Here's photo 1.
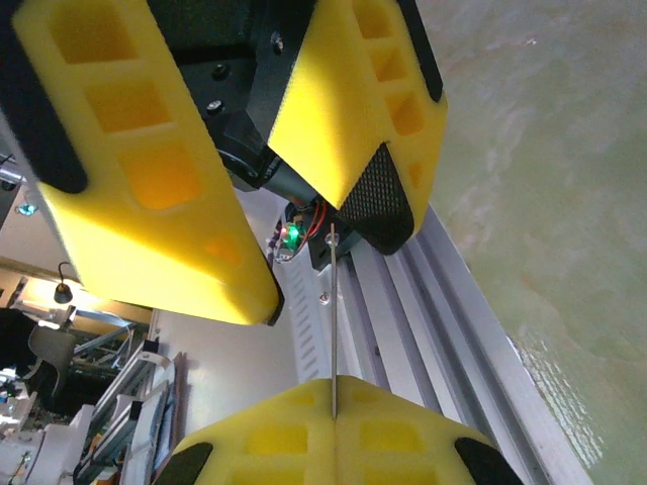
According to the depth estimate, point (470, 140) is 10.7 in from the camera.
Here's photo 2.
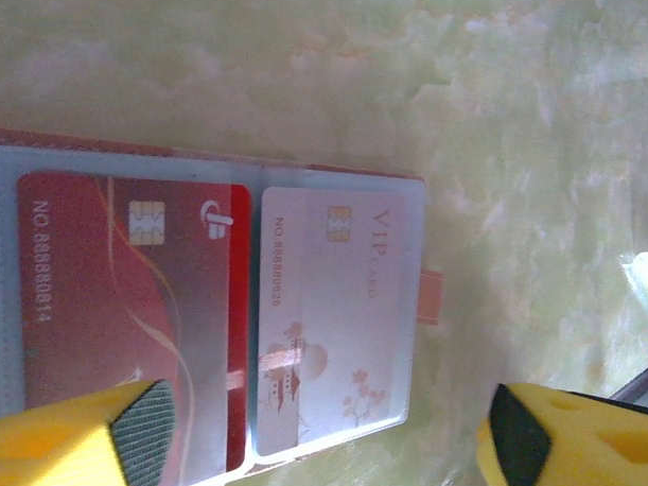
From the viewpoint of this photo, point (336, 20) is 5.7 in away.
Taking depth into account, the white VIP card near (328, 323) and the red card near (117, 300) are 2.5 in apart.
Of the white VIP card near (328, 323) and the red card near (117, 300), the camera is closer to the red card.
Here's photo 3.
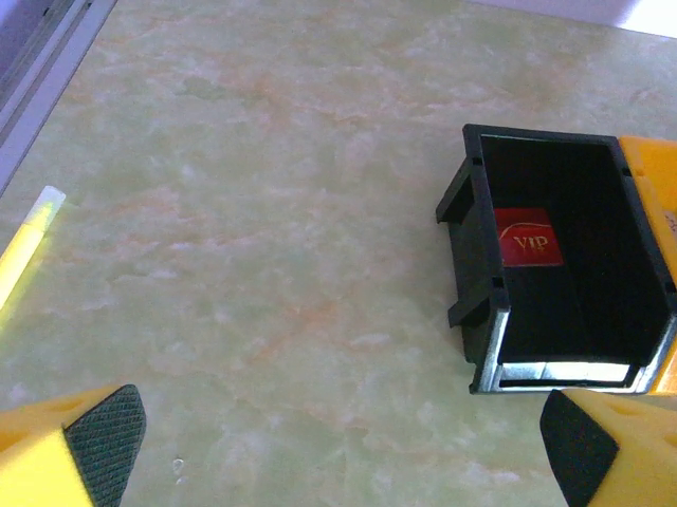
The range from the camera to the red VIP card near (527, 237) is 13.6 in.
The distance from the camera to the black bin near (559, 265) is 13.3 in.
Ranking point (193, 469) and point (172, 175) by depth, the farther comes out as point (172, 175).
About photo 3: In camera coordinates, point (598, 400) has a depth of 3.2 in.
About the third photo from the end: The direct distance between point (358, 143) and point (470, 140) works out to 7.9 in.
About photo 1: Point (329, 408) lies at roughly 2.9 in from the camera.
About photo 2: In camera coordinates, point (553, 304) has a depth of 10.3 in.
